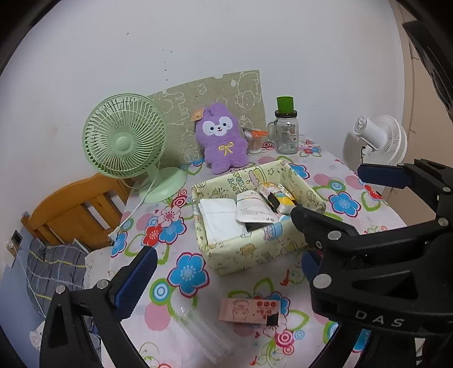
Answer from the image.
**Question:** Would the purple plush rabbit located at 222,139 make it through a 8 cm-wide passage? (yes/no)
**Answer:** No

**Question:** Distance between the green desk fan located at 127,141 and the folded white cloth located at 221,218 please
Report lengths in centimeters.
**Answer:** 26.8 cm

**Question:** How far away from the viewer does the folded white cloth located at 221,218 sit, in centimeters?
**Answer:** 26.9 cm

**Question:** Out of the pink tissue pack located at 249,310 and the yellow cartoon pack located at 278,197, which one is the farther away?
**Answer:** The yellow cartoon pack

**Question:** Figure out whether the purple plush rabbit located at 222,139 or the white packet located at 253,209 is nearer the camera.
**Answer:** The white packet

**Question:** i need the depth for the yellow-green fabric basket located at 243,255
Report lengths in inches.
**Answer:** 9.3 in

